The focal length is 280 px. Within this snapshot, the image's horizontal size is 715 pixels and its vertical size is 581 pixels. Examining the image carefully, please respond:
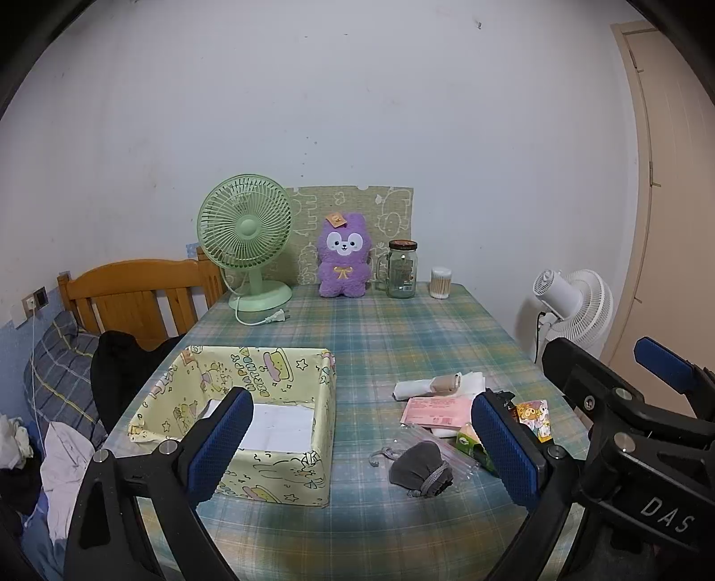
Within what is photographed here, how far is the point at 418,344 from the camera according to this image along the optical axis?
51.0 cm

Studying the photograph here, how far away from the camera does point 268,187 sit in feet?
1.692

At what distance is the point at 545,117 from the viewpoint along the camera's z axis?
0.581m

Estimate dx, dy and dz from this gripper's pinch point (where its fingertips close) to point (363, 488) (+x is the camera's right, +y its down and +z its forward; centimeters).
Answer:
(0.4, 15.3, 12.0)

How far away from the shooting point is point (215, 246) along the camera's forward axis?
0.514 meters

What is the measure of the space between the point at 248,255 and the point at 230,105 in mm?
479

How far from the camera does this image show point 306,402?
340 millimetres

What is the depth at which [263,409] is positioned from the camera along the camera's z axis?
337mm

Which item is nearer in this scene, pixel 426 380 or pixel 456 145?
pixel 426 380

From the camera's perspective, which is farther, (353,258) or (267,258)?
(353,258)

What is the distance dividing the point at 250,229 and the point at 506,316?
33.68 inches

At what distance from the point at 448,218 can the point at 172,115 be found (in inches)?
36.21

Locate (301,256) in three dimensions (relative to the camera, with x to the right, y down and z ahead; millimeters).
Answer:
(-169, -161, 767)

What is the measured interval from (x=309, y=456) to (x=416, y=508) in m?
0.138

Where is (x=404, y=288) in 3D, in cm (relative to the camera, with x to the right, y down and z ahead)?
(11.2, -6.3, 69.7)

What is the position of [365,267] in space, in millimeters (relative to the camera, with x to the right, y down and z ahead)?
(13, -115, 705)

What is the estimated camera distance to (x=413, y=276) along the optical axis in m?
0.697

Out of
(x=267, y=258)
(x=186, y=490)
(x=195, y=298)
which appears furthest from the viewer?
(x=195, y=298)

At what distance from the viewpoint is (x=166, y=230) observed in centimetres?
68.6

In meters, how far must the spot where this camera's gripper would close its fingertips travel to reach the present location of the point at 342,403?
0.261

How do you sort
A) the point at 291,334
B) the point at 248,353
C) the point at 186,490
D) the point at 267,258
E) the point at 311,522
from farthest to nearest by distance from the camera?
1. the point at 267,258
2. the point at 291,334
3. the point at 248,353
4. the point at 311,522
5. the point at 186,490

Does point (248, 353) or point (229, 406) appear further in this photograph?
point (248, 353)

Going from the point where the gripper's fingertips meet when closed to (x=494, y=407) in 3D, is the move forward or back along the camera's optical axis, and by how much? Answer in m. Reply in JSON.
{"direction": "back", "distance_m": 0.039}

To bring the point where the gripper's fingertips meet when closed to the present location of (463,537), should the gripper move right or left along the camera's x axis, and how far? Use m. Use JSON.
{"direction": "right", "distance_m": 0.101}

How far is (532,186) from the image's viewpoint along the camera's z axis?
693 mm

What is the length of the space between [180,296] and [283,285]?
38.1 centimetres

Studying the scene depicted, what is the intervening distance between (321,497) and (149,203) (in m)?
0.931
